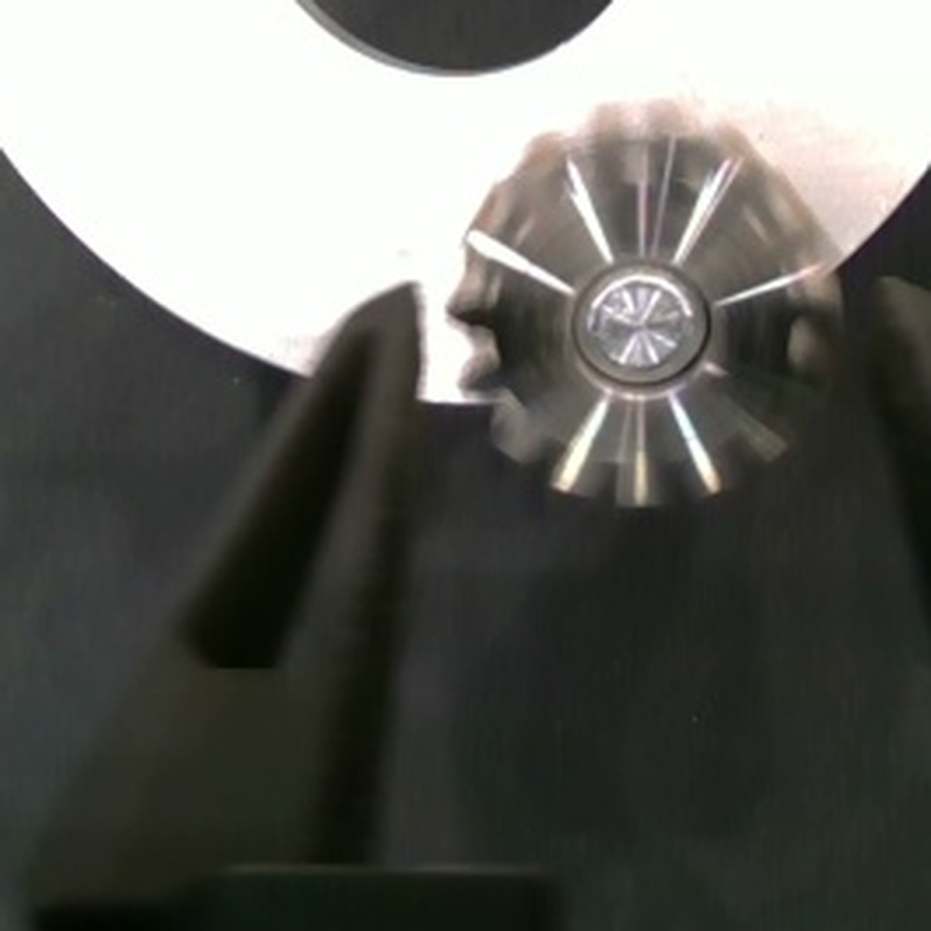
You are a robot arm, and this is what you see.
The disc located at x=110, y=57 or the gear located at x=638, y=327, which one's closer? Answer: The gear.
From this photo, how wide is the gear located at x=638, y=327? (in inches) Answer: 1.6 in.
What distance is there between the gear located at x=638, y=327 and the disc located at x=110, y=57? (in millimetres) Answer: 78 mm.
